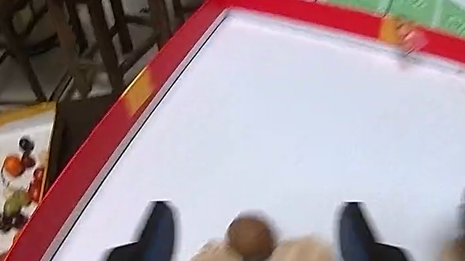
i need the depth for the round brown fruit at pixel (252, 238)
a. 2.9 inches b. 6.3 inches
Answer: b
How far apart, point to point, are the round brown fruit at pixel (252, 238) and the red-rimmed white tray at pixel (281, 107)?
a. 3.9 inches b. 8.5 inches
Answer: a
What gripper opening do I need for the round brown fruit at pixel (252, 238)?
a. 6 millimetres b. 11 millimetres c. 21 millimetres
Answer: c
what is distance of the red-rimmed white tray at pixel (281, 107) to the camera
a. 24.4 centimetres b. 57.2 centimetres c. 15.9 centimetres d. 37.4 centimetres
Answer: a
